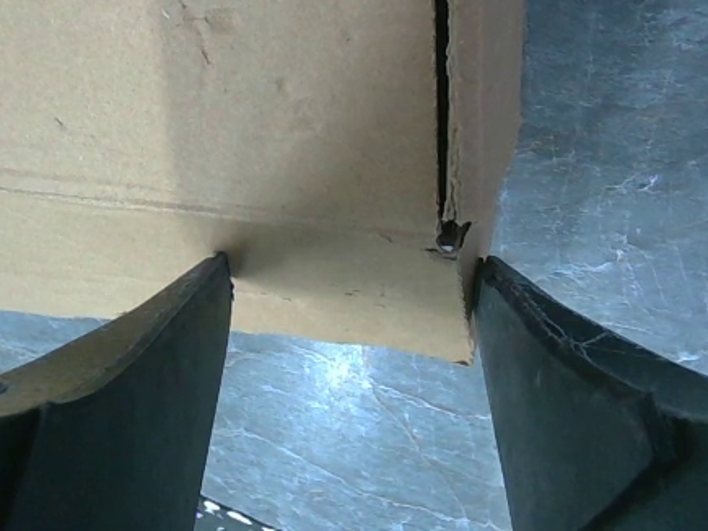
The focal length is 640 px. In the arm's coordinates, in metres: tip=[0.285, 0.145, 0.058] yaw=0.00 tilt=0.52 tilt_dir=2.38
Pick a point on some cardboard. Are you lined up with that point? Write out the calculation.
Cardboard: pixel (147, 39)
Spot straight below the gripper: (350, 272)
Offset right in the picture: about -0.037 m
Offset up in the picture: about 0.054 m
Picture right, in the arm's axes = (cos(yaw), sin(yaw)) = (cos(0.00), sin(0.00)) = (1.000, 0.000)
Picture up, in the arm's axes = (-sin(yaw), cos(yaw)) = (0.000, 1.000)
Move = offset right * picture right + offset up * picture up = -0.037 * (1.000, 0.000) + 0.054 * (0.000, 1.000) = (-0.037, 0.054) m
New position = tip + move = (0.285, 0.145) + (-0.037, 0.054) = (0.248, 0.199) m
Distance to move = sqrt((-0.037)^2 + 0.054^2) = 0.065 m
Lined up (within 0.02 m)? 0.065 >= 0.02, so no
